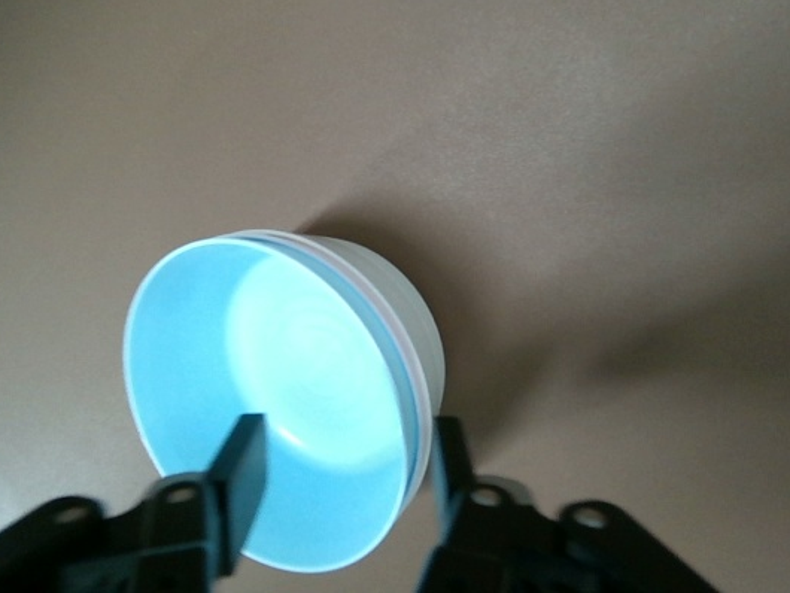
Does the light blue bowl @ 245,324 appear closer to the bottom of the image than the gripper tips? nope
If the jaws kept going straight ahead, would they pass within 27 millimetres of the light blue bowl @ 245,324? nope
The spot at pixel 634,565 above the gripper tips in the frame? nope
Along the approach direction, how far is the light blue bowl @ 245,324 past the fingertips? roughly 3.6 inches
